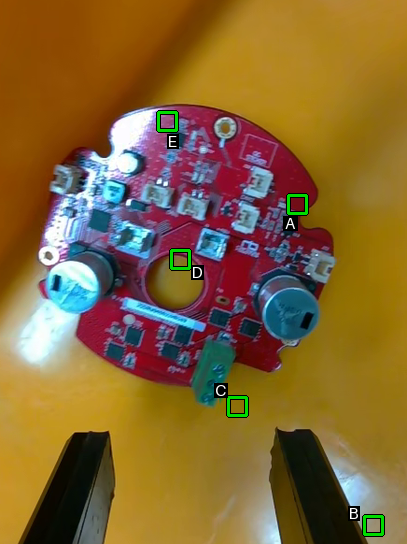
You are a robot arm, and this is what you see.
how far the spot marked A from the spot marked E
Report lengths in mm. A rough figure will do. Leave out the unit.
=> 46
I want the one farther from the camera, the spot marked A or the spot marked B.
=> spot marked B
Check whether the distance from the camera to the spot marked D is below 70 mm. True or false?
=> False
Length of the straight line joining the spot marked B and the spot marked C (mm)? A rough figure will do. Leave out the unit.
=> 69
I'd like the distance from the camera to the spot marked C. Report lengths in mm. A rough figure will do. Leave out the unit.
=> 132
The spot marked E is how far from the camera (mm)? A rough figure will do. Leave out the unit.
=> 107
